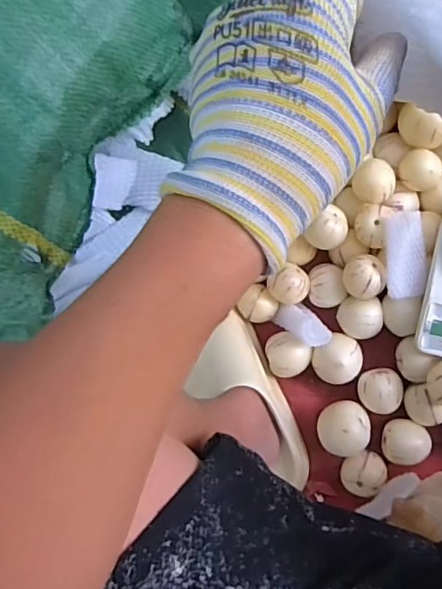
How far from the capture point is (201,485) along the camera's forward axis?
35.3cm

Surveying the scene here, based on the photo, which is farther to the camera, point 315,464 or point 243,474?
point 315,464

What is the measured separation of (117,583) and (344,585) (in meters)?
0.172

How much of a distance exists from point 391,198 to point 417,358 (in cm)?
20.5

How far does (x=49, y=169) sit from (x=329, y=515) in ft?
1.234

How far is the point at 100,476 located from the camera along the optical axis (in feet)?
0.728

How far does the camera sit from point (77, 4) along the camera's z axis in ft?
1.454

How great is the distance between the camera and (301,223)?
0.716 feet

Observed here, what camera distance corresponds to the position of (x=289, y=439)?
0.690 metres

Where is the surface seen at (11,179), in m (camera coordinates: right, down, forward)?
(-0.151, -0.085, 0.438)

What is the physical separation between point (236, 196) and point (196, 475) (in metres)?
0.220

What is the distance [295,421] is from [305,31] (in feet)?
1.934

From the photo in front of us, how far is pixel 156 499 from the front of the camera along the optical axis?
0.325 m

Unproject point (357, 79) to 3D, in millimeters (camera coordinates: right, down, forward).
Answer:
(56, -86, 212)

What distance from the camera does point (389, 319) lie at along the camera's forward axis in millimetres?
681

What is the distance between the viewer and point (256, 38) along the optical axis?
0.204m

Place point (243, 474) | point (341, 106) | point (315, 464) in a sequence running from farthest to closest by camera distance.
point (315, 464) → point (243, 474) → point (341, 106)

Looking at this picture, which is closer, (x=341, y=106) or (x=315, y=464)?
(x=341, y=106)

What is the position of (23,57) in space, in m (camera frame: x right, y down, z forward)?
(-0.140, -0.174, 0.432)

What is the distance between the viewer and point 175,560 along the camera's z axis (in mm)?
321

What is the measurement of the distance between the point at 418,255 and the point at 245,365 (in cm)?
25.4

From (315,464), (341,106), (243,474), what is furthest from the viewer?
(315,464)
